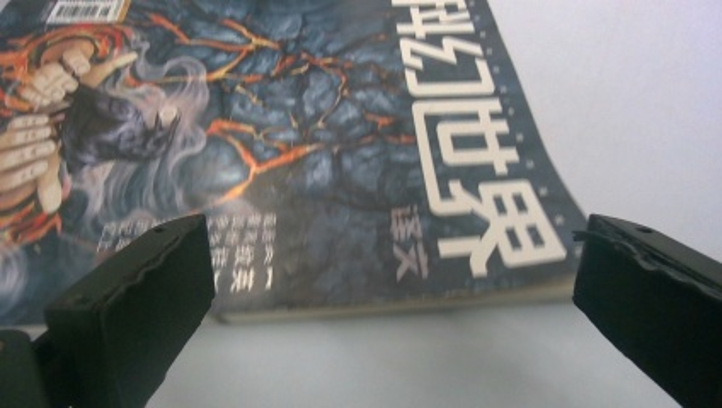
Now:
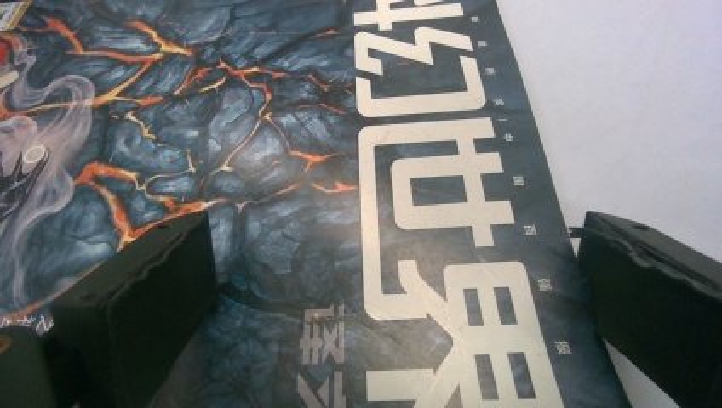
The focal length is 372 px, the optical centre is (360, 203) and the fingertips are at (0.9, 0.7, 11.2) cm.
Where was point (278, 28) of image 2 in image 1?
[342, 31]
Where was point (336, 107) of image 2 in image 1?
[393, 88]
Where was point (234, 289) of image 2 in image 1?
[339, 199]
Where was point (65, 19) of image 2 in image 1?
[166, 16]
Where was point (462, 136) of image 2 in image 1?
[481, 110]
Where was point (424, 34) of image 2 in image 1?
[449, 43]
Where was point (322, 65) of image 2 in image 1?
[379, 59]
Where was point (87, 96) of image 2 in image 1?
[200, 73]
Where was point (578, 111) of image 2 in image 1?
[552, 100]
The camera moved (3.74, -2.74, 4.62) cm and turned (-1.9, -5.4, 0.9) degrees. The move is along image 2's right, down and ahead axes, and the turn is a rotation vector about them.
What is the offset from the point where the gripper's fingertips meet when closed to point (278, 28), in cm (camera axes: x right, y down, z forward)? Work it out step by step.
In image 1: (342, 31)
Lens distortion: small
Without the rotation = (342, 31) rotated by (1.9, 5.4, -0.9) degrees = (374, 16)
Parallax in x = 374 − 278 = 96 px
Pixels from centre = 374 − 360 = 14 px
Depth = (focal length × move right − pixels from centre × move ahead) ÷ parallax = (372 × 3.74 − 14 × 4.62) ÷ 96 = (1391.28 − 64.68) ÷ 96 = 1326.6 ÷ 96 = 13.8 cm
Right of the camera = (x − centre x) × depth ÷ focal length = (278 − 360) × 13.8 ÷ 372 = -3.0 cm
Down from the camera = (y − centre y) × depth ÷ focal length = (28 − 203) × 13.8 ÷ 372 = -6.5 cm
Offset = (right, down, depth) − fingertips = (-3.0, -6.5, 13.8) − (0.9, 0.7, 11.2) = (-3.9, -7.2, 2.6) cm
Between the fingers? no
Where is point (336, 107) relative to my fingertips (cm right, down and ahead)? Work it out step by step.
In image 1: (393, 88)
Lens distortion: small
Without the rotation = (393, 88) rotated by (1.9, 5.4, -0.9) degrees = (427, 72)
Parallax in x = 427 − 336 = 91 px
Pixels from centre = 427 − 360 = 67 px
Depth = (focal length × move right − pixels from centre × move ahead) ÷ parallax = (372 × 3.74 − 67 × 4.62) ÷ 91 = (1391.28 − 309.54) ÷ 91 = 1081.74 ÷ 91 = 11.9 cm
Right of the camera = (x − centre x) × depth ÷ focal length = (336 − 360) × 11.9 ÷ 372 = -0.8 cm
Down from the camera = (y − centre y) × depth ÷ focal length = (107 − 203) × 11.9 ÷ 372 = -3.1 cm
Offset = (right, down, depth) − fingertips = (-0.8, -3.1, 11.9) − (0.9, 0.7, 11.2) = (-1.7, -3.8, 0.7) cm
Between the fingers? no
